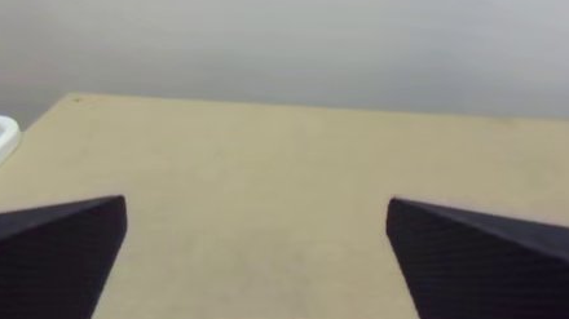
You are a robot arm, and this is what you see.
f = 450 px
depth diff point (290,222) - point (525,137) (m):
-0.155
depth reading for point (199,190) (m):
0.338
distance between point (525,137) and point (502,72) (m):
0.262
